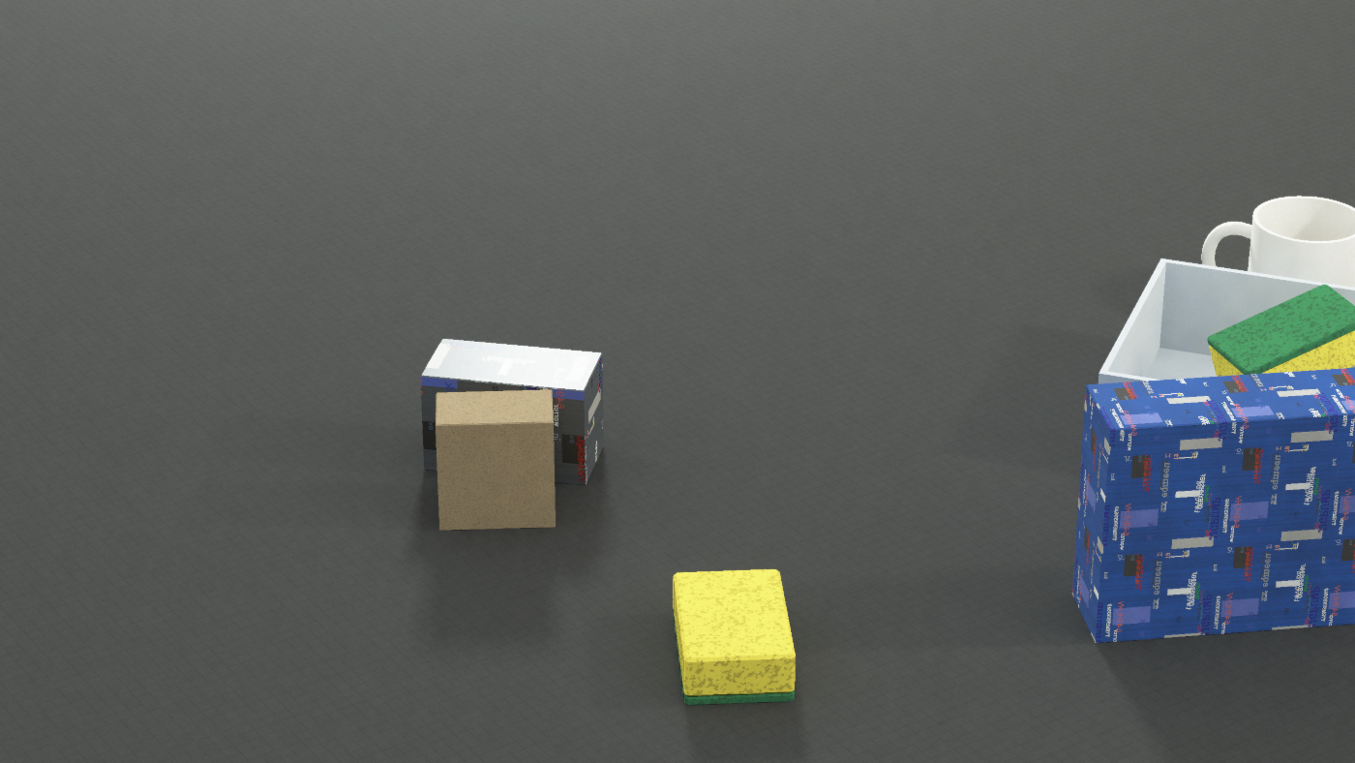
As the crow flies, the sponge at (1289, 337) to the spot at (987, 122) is 2.1 ft.
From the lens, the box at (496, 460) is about 7.1 ft away.
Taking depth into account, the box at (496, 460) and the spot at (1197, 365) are 1.9 ft apart.
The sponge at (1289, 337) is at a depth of 7.3 ft.
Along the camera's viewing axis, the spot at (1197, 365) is 7.8 ft out.
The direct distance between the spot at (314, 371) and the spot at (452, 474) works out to 0.9 ft.
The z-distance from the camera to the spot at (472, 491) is 7.1 ft.
